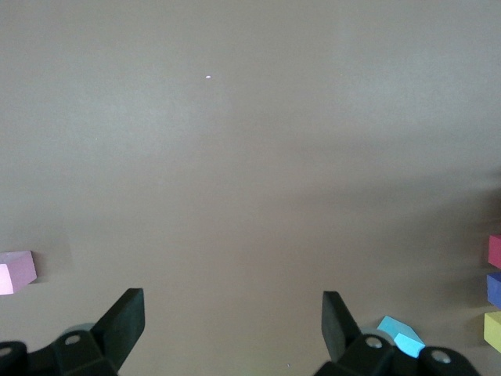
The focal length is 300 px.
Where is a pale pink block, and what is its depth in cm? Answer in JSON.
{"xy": [18, 272], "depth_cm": 56.4}
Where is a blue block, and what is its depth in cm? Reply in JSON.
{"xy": [405, 338], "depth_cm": 58.1}
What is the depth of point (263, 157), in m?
0.566
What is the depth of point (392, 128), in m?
0.558
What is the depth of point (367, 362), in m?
0.094
